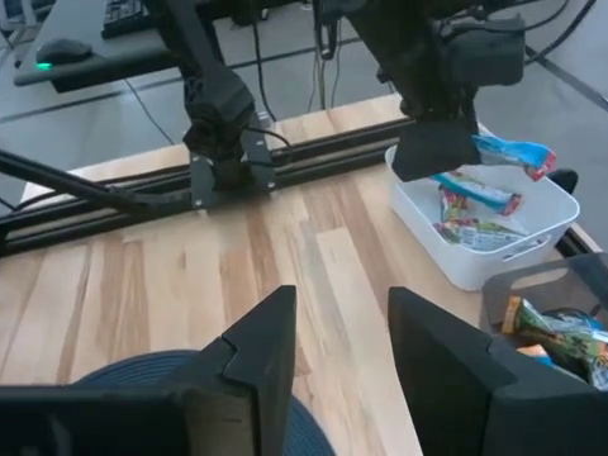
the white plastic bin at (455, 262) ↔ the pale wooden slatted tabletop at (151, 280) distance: 37 centimetres.
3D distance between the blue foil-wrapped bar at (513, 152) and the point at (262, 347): 41 centimetres.
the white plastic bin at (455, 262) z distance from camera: 44 centimetres.
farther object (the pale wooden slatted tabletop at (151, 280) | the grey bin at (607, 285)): The pale wooden slatted tabletop.
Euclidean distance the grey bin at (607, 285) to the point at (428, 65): 27 centimetres.
